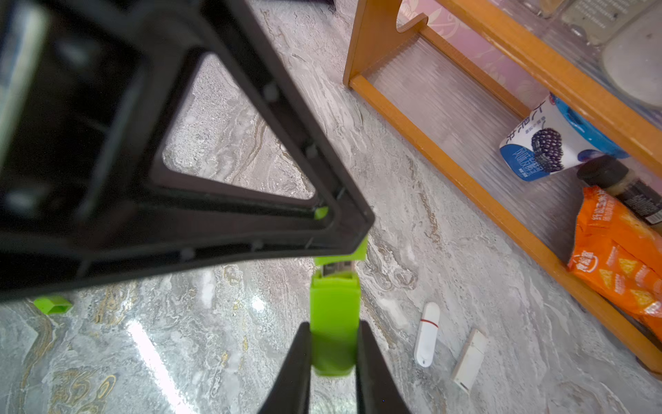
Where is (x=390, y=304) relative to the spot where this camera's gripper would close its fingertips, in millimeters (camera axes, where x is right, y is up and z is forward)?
(64, -52, 158)

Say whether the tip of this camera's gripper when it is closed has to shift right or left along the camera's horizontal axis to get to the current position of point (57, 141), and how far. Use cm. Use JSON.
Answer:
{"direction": "left", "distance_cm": 4.1}

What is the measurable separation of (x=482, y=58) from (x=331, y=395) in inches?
19.65

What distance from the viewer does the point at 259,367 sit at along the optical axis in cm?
21.8

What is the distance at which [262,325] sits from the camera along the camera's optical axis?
0.755 ft

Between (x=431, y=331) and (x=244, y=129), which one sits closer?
(x=431, y=331)

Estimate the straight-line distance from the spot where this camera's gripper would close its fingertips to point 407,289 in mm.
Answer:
190

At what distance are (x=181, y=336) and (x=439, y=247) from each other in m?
0.288

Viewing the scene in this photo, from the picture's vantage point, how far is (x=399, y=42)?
0.362 meters

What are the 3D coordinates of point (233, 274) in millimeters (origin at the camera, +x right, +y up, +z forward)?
(-102, -69, 242)

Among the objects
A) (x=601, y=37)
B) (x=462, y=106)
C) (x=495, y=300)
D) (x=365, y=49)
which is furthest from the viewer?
(x=462, y=106)

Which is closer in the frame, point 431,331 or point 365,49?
point 431,331

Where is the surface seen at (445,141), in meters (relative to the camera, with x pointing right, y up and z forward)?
(0.163, 0.082, 0.331)

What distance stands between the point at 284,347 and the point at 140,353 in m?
0.129

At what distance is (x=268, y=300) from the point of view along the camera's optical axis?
0.781ft

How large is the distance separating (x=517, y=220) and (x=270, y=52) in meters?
0.345

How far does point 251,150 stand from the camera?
0.957ft

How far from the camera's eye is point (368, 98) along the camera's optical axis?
1.049 ft

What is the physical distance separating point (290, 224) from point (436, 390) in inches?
10.48

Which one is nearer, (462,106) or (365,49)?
(365,49)

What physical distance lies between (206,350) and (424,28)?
51.2cm

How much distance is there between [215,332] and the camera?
0.223 metres

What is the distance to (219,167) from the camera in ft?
0.914

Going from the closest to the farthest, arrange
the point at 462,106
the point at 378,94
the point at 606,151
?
the point at 606,151
the point at 378,94
the point at 462,106

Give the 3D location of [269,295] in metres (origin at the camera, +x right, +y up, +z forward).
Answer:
(-0.064, -0.089, 0.240)

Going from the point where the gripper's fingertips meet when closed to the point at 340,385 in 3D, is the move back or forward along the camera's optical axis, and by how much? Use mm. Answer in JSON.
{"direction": "forward", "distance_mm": 127}

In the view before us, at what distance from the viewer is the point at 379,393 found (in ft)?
0.200
